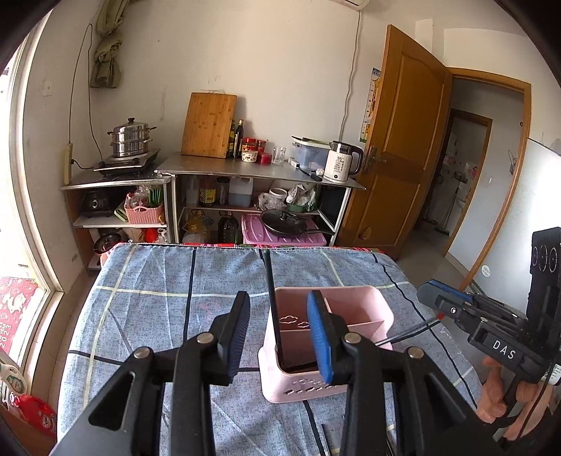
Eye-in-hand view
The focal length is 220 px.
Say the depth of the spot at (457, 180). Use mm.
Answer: Depth: 2667 mm.
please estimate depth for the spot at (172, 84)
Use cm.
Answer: Estimated at 100.0 cm.
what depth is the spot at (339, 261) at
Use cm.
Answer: Around 53.7 cm.
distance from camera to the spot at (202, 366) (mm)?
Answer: Estimated at 64 mm.
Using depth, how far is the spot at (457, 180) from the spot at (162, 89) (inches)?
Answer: Around 166.0 in, point to point.
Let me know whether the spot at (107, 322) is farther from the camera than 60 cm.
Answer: no
